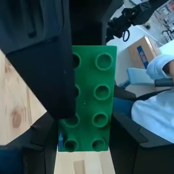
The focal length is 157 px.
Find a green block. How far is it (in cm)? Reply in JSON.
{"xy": [91, 98], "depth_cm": 8.6}
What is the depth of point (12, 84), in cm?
31.7
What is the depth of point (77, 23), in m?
0.092
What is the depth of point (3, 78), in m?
0.310
